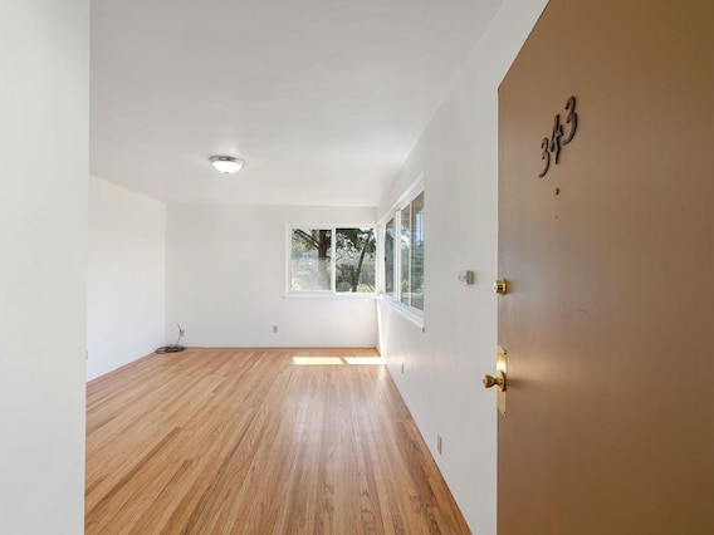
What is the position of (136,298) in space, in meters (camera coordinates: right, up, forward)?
(-3.17, -0.44, 4.84)

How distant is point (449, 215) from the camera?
2033 millimetres

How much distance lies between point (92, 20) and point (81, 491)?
1.78 metres

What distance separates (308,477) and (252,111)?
237cm

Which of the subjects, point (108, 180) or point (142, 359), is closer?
point (108, 180)

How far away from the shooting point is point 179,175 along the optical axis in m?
3.87

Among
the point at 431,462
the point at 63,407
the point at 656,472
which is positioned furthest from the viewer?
the point at 431,462

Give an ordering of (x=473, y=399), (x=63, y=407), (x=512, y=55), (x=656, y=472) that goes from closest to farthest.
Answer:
1. (x=656, y=472)
2. (x=63, y=407)
3. (x=512, y=55)
4. (x=473, y=399)

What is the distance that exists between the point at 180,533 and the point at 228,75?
234 centimetres

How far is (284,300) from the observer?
5731 mm

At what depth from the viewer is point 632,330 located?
501mm

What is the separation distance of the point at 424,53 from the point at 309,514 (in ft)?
7.91

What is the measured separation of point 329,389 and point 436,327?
6.08 ft

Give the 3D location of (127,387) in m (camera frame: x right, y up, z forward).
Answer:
(-2.53, -1.32, 3.71)

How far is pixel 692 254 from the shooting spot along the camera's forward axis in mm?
411

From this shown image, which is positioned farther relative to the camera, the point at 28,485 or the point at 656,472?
the point at 28,485

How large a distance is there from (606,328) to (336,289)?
5.34 metres

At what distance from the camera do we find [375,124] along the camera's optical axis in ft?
8.27

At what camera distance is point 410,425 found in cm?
284

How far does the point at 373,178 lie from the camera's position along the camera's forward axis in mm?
4033

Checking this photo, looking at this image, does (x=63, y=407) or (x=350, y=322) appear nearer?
(x=63, y=407)

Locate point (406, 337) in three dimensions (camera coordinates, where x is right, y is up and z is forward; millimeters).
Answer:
(485, -687, 3375)

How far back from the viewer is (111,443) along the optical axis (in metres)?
2.47
